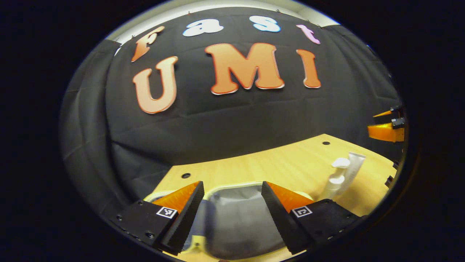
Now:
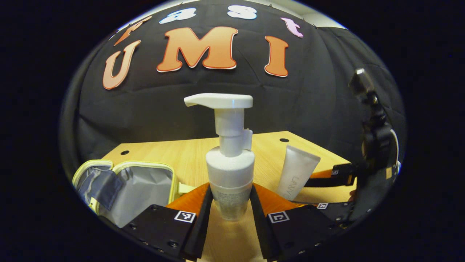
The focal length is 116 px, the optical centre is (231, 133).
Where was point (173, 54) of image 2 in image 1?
[224, 74]
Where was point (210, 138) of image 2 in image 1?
[265, 150]
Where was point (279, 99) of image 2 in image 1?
[317, 108]
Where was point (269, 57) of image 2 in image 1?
[305, 71]
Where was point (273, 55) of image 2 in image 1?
[307, 69]
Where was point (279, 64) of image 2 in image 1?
[313, 77]
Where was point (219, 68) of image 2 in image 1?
[271, 88]
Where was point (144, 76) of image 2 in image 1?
[198, 99]
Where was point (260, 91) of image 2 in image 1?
[303, 104]
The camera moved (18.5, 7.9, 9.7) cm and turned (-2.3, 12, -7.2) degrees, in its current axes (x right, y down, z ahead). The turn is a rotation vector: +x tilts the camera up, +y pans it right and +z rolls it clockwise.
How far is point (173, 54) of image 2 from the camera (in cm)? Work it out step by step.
In image 1: (224, 74)
Lens distortion: too large to triangulate
Depth ≈ 37.9 cm
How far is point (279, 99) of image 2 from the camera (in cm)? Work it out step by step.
In image 1: (317, 108)
Lens distortion: too large to triangulate
Depth ≈ 63.8 cm
